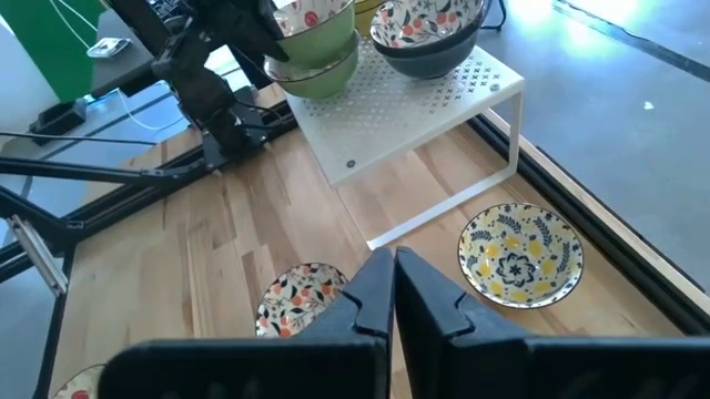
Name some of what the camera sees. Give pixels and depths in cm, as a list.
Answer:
- darker bowl (427, 27): 42.3 cm

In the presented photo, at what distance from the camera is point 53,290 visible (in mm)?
609

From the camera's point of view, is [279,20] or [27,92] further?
[27,92]

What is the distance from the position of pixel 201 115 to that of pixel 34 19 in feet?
10.022

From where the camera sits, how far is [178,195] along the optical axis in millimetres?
674

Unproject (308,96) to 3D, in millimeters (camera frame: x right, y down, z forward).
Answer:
(-62, -121, 423)

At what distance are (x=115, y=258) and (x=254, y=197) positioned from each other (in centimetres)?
27.0

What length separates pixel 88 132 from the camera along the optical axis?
2736 millimetres

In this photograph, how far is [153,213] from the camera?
66.4cm

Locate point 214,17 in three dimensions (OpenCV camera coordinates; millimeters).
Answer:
(-129, -160, 312)

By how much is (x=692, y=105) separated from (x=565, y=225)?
5.157 feet

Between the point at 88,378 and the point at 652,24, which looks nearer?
the point at 88,378

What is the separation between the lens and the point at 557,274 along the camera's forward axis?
376 mm

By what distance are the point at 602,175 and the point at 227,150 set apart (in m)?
1.350

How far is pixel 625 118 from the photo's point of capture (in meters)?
1.473

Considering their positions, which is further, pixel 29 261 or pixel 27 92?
pixel 27 92

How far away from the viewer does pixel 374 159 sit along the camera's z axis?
0.367 metres

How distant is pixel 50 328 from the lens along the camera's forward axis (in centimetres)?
56.9
